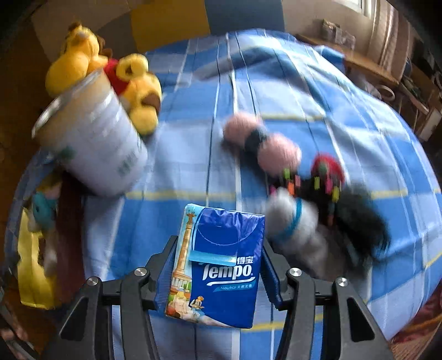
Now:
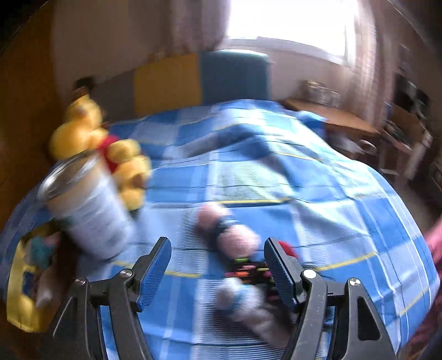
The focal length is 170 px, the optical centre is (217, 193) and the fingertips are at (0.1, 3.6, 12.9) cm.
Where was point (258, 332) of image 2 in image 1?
[311, 265]
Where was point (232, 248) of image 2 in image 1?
[275, 159]
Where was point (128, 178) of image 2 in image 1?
[139, 96]
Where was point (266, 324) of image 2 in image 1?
[320, 255]
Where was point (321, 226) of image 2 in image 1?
[358, 150]
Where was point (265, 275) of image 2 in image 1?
[318, 188]
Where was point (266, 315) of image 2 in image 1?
[321, 243]
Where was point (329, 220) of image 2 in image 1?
[364, 144]
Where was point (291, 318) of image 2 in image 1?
[347, 245]
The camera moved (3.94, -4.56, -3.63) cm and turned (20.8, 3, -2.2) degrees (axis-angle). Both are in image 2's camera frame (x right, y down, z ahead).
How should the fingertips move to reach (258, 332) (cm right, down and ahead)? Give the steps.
In image 1: (311, 265)
Lens distortion: too large to triangulate
Depth ≈ 15.5 cm
Right of the camera ≈ 5.2 cm
Down from the camera ≈ 17.4 cm
From the fingertips = (right, down, depth) - fingertips = (5.2, 17.4, 15.5) - (0.1, 3.6, 12.9) = (5.1, 13.8, 2.6) cm
Between the fingers? no
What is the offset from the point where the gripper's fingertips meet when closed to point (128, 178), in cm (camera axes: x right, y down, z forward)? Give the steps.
In image 1: (139, 96)
Lens distortion: too large to triangulate
Depth ≈ 31.1 cm
Right of the camera ≈ -18.0 cm
Down from the camera ≈ -3.1 cm
From the fingertips = (right, down, depth) - fingertips = (-18.0, -3.1, 31.1) - (0.1, 3.6, 12.9) = (-18.1, -6.7, 18.2) cm
Between the fingers? no
